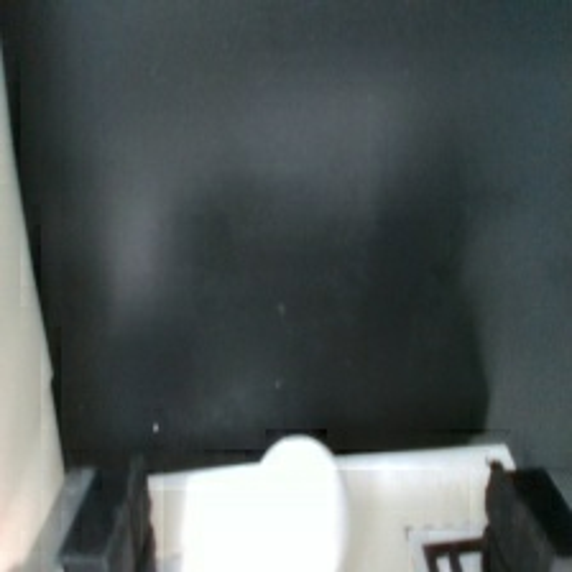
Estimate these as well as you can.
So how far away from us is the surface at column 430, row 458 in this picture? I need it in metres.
0.097 m

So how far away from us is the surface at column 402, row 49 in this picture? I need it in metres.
0.081 m

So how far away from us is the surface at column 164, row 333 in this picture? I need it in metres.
0.094 m

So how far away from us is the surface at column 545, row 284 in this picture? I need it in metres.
0.099 m

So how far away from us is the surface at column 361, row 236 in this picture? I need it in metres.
0.092 m

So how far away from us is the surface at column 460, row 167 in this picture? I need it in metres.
0.089 m

